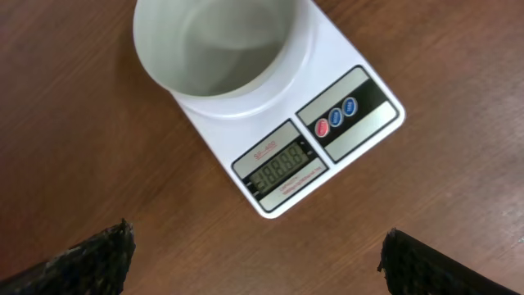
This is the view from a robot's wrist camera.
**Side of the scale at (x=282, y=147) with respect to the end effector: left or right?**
right

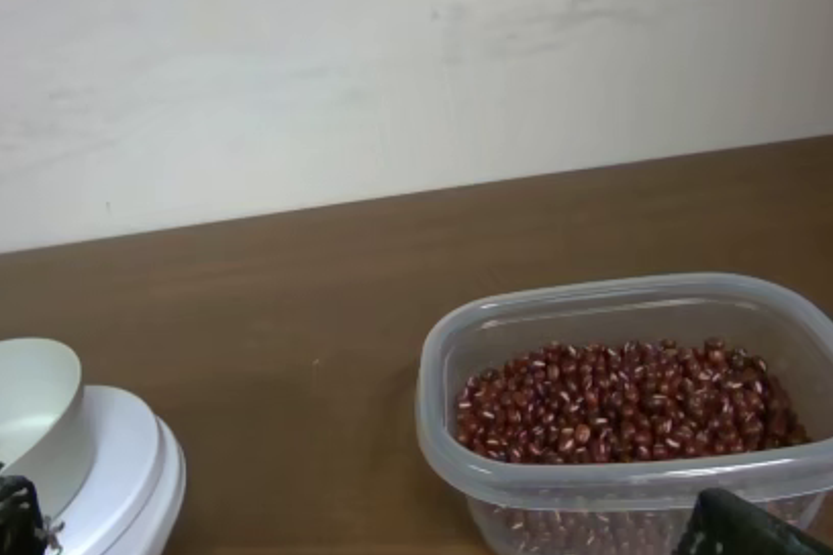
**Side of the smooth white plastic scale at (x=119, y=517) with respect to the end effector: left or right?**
left

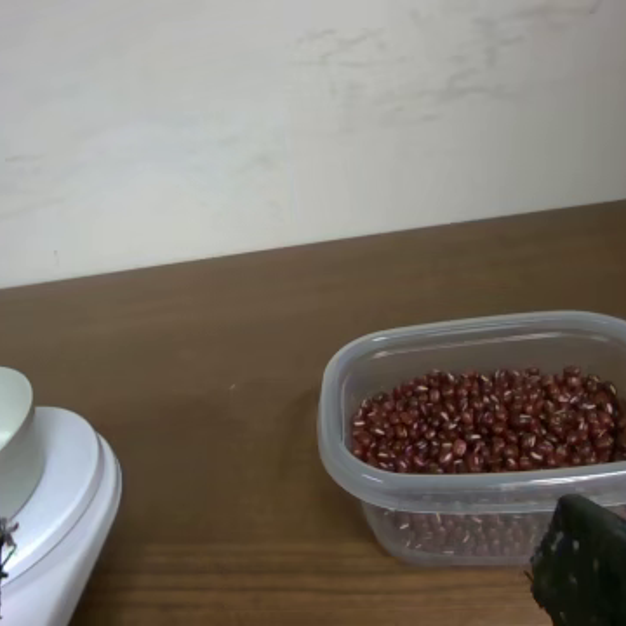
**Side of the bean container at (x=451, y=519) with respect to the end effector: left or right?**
right

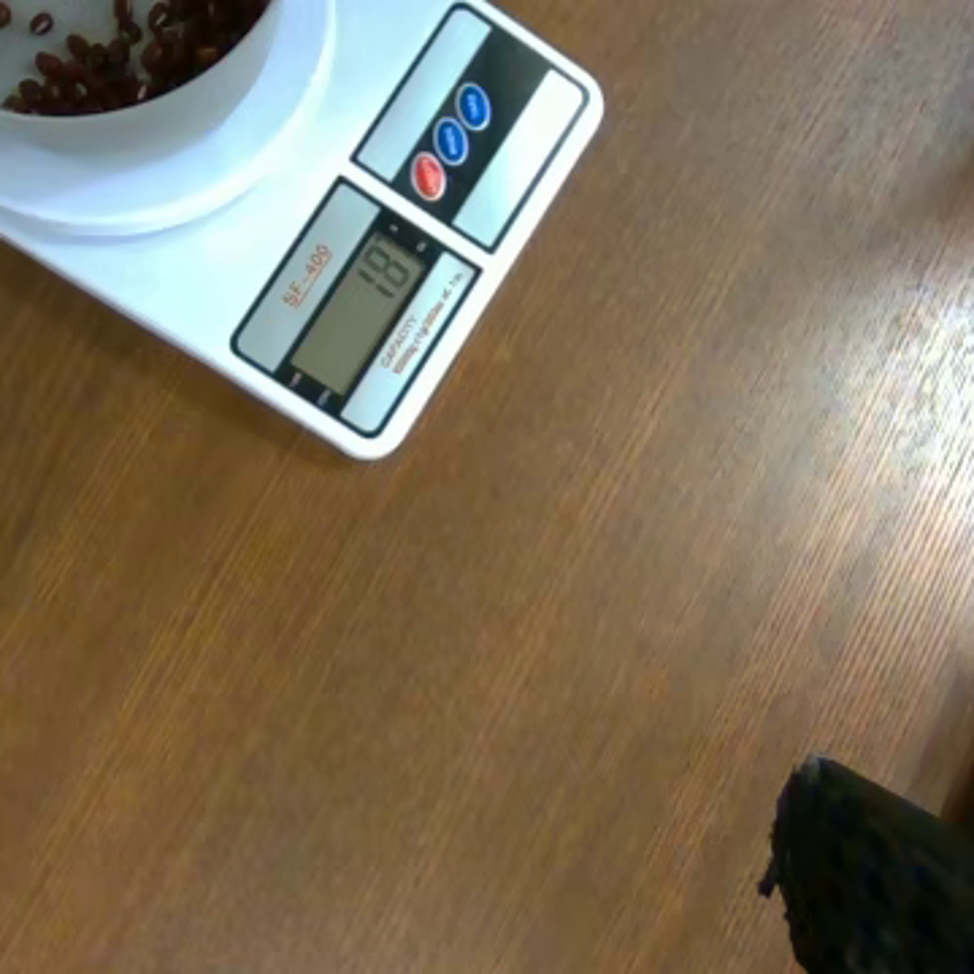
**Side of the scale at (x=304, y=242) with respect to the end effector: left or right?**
left

